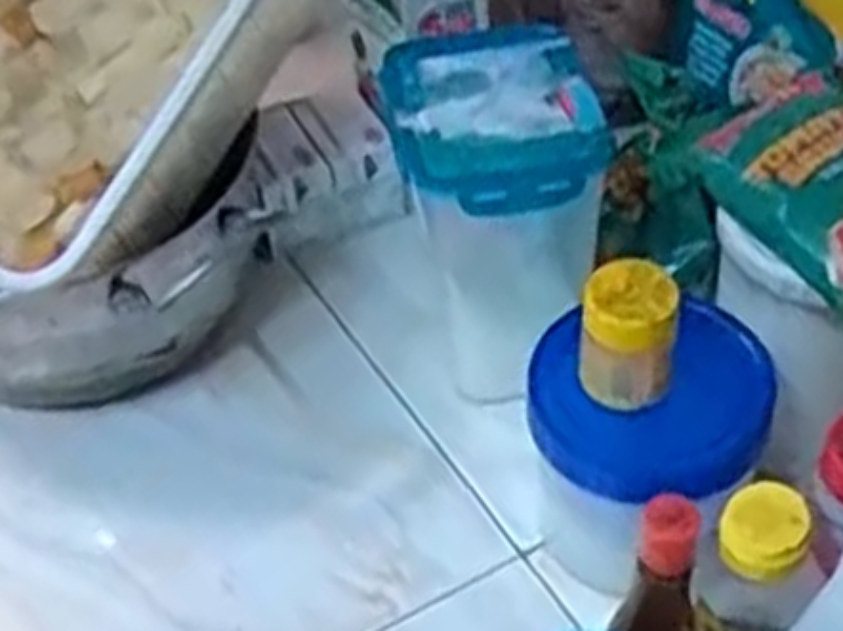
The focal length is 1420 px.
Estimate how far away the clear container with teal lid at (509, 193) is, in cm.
81.4
